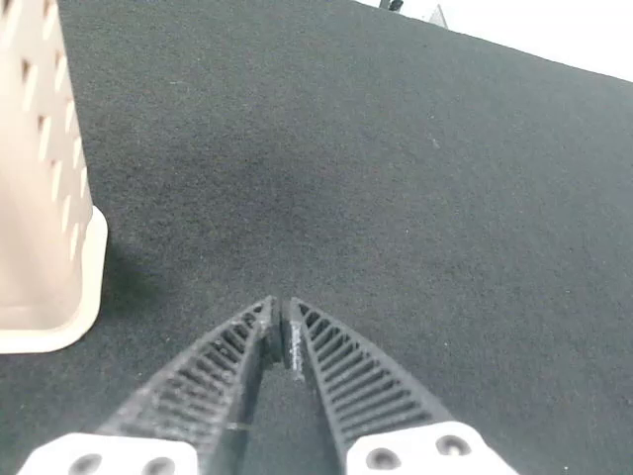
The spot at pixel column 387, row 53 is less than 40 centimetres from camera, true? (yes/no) Yes
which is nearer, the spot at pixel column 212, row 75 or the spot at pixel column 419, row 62 The spot at pixel column 212, row 75
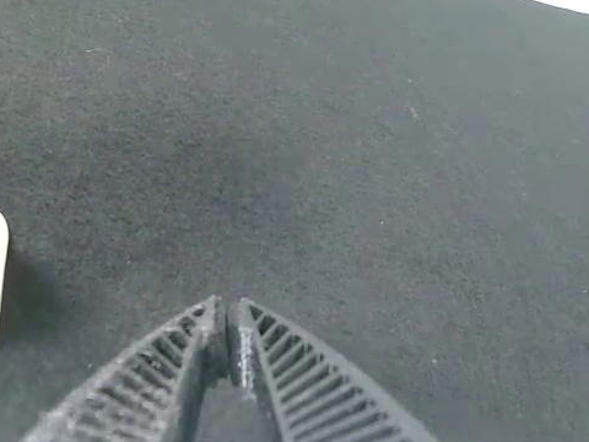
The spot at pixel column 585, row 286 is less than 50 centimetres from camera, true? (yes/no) Yes
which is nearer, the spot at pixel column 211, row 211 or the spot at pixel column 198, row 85 The spot at pixel column 211, row 211
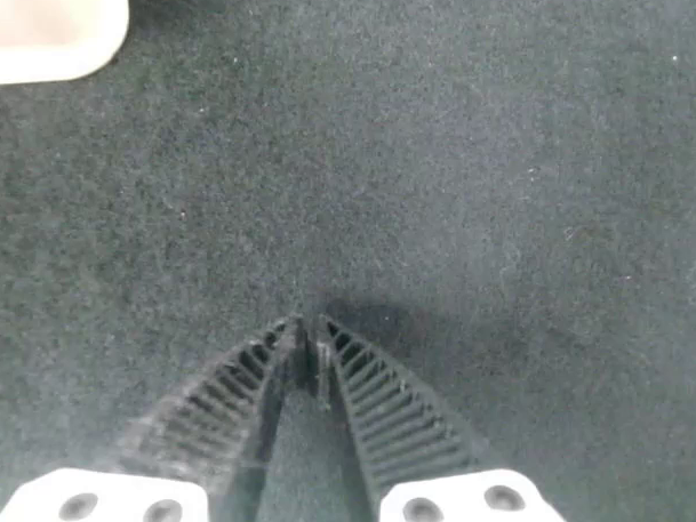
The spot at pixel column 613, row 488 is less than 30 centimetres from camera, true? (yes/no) Yes
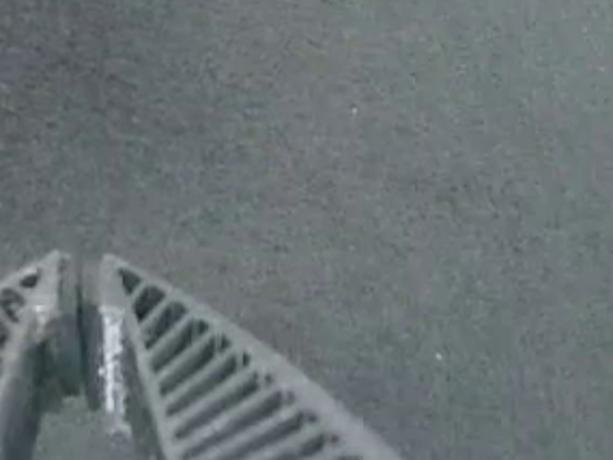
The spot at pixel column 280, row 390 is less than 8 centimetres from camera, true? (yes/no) No
